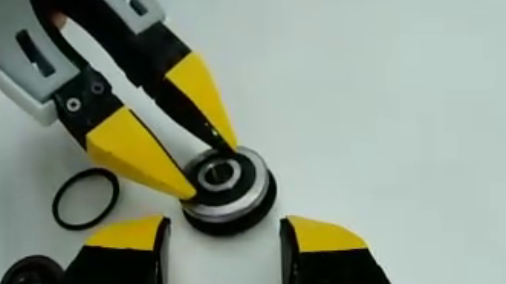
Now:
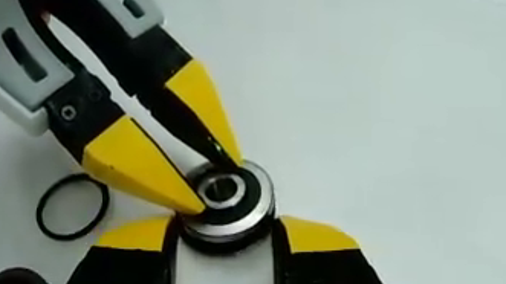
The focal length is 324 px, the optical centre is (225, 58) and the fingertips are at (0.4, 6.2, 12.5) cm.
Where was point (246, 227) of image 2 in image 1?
[241, 206]
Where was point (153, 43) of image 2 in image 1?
[155, 38]
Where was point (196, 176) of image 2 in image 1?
[197, 162]
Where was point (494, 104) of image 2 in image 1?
[492, 88]
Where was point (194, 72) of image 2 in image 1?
[193, 64]
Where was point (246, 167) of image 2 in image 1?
[243, 152]
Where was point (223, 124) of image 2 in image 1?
[220, 112]
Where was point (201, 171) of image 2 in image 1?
[201, 158]
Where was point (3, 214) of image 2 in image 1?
[22, 207]
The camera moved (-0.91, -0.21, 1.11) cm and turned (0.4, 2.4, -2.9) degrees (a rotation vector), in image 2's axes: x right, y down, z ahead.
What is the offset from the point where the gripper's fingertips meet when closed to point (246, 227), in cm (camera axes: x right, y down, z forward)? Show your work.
Same point in image 1: (241, 206)
Lens distortion: large, but it mostly cancels out here
Corrected for the turn = (241, 206) rotated by (-0.4, -2.4, 2.9) degrees = (220, 209)
Parallax in x = 220 - 246 = -26 px
Pixels from centre = 220 - 225 = -5 px
Depth = (focal length * move right - pixels from centre * move ahead) / parallax = (324 * (-0.91) - (-5) * 1.11) / (-26) = (-294.84 - (-5.55)) / (-26) = -289.29 / (-26) = 11.1 cm
Right of the camera ≈ 0.8 cm
Down from the camera ≈ 6.4 cm
Offset = (right, down, depth) - fingertips = (0.8, 6.4, 11.1) - (0.4, 6.2, 12.5) = (0.4, 0.2, -1.4) cm
Would the fingertips close on that exact spot? yes
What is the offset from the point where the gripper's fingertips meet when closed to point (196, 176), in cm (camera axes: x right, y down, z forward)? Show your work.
Same point in image 1: (197, 162)
Lens distortion: small
Corrected for the turn = (197, 162) rotated by (-0.4, -2.4, 2.9) degrees = (178, 163)
Parallax in x = 178 - 196 = -18 px
Pixels from centre = 178 - 225 = -47 px
Depth = (focal length * move right - pixels from centre * move ahead) / parallax = (324 * (-0.91) - (-47) * 1.11) / (-18) = (-294.84 - (-52.17)) / (-18) = -242.67 / (-18) = 13.5 cm
Right of the camera ≈ -1.3 cm
Down from the camera ≈ 5.2 cm
Offset = (right, down, depth) - fingertips = (-1.3, 5.2, 13.5) - (0.4, 6.2, 12.5) = (-1.7, -1.0, 1.0) cm
Would the fingertips close on that exact spot? maybe
